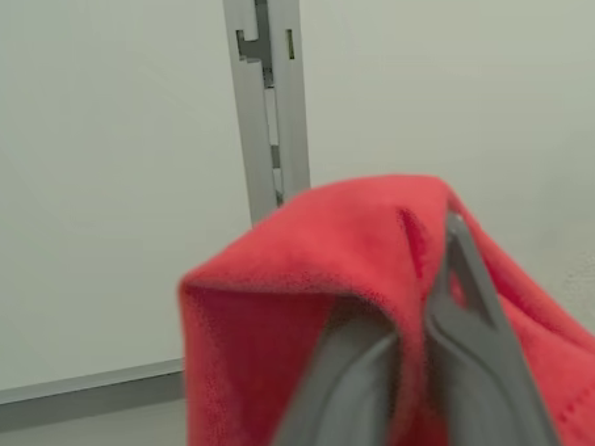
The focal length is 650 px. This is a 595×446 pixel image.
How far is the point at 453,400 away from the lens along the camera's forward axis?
0.07 m

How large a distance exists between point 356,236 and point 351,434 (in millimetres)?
31

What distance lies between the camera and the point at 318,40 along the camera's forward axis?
0.74 meters

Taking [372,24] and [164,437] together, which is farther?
[164,437]

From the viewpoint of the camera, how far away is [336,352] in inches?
3.20

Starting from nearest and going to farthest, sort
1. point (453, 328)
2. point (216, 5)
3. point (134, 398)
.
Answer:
point (453, 328), point (216, 5), point (134, 398)

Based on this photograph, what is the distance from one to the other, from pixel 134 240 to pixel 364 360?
76.2 centimetres

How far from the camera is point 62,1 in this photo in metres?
0.69

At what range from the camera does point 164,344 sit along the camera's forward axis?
87.4 cm

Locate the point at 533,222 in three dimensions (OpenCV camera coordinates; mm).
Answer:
(331, 1, 873)

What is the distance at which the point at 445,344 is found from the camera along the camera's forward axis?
79 mm

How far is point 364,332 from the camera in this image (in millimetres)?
84

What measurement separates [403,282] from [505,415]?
2.4cm

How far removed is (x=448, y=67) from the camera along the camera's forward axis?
2.523ft

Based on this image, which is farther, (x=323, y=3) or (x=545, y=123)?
(x=545, y=123)

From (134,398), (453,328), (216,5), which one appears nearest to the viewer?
(453,328)

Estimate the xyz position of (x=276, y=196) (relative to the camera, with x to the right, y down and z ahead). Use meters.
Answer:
(-0.025, -0.034, 0.818)

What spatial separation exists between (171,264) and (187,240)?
0.04 meters

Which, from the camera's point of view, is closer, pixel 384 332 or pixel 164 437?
pixel 384 332

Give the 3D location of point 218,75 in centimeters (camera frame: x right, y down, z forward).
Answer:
(-8.9, -16.9, 74.7)

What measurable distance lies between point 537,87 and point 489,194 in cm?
15.8

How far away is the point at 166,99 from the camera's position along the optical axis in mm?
751

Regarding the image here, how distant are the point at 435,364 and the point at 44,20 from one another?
719 millimetres
